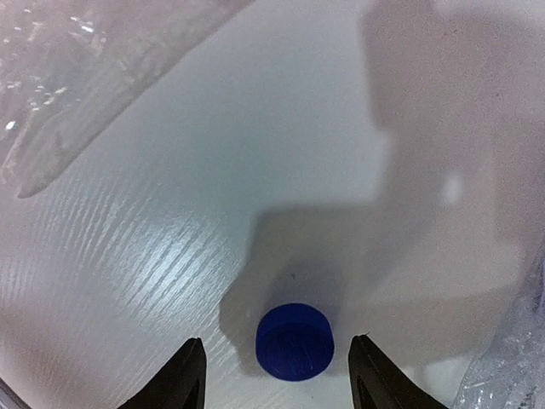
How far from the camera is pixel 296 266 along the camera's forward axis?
0.104 m

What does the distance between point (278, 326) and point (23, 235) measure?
5.15 inches

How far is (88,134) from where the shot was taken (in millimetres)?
100

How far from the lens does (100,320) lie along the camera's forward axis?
111 millimetres

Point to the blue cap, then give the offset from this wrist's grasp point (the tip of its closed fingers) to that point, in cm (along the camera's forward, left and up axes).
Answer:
(294, 342), offset (0.3, -0.6, 0.3)

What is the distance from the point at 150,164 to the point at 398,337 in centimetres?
12.2

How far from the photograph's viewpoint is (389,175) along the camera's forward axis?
99 mm

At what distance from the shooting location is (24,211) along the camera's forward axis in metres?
0.106

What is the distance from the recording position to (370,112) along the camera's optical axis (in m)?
0.096

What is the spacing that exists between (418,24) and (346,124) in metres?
0.055

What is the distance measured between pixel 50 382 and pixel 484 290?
24.6 centimetres

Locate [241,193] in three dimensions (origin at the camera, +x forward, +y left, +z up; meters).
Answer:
(0.101, 0.011, 0.003)

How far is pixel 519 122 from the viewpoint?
0.093m

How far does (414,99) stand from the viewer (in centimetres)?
9.5

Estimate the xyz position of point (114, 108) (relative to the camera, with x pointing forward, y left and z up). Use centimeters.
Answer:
(9.9, 6.3, 3.7)
